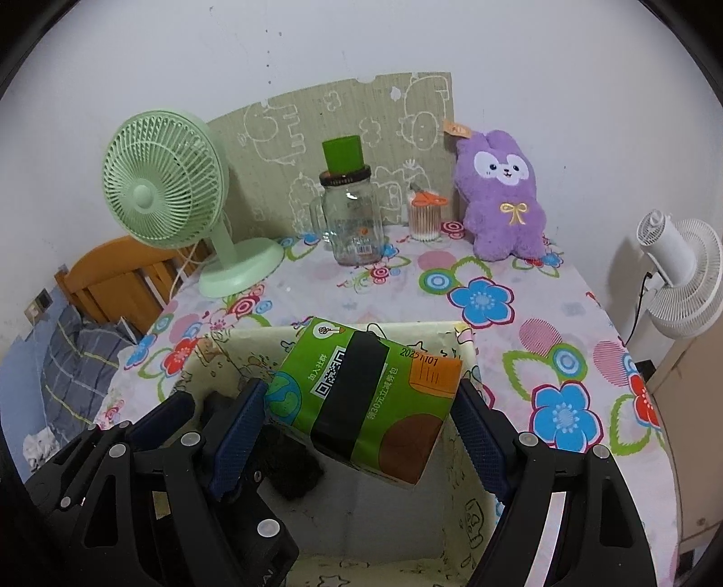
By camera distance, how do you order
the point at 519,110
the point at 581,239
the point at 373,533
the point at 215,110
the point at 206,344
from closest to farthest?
the point at 373,533 → the point at 206,344 → the point at 519,110 → the point at 215,110 → the point at 581,239

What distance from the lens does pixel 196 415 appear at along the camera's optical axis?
0.168 metres

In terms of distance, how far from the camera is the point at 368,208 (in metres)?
0.365

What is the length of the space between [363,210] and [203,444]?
34.9 cm

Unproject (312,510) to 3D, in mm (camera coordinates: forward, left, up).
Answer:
(167, 35, -151)

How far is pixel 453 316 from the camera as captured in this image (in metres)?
0.304

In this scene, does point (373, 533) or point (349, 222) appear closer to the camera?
point (373, 533)

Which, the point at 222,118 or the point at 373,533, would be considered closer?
the point at 373,533

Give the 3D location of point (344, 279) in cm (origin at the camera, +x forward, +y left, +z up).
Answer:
(39.8, 2.2, 4.3)

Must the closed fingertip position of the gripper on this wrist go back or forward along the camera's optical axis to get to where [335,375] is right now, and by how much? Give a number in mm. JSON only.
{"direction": "back", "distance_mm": 19}

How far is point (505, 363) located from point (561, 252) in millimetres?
269

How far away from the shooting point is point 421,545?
0.136m

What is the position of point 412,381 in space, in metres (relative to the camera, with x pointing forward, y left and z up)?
(0.103, -0.020, -0.027)

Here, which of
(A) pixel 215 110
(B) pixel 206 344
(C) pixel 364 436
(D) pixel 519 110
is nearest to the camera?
(C) pixel 364 436

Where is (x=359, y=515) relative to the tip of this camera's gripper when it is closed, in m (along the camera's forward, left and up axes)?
(0.032, 0.001, -0.113)

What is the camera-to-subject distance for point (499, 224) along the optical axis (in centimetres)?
34.2

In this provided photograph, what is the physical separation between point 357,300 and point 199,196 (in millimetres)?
249

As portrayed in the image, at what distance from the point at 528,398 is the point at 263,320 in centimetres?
32.6

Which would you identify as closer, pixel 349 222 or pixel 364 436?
pixel 364 436

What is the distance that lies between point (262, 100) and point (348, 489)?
56.4cm

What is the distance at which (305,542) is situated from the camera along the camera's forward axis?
14.8 centimetres

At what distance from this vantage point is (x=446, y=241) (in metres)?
0.432

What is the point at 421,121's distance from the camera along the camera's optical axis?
0.381 meters

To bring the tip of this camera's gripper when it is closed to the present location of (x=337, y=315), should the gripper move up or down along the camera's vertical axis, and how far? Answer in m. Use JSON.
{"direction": "up", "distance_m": 0.029}

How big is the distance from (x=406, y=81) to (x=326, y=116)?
14.9cm

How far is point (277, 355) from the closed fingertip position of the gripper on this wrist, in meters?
0.089

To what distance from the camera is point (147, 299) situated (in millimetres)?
688
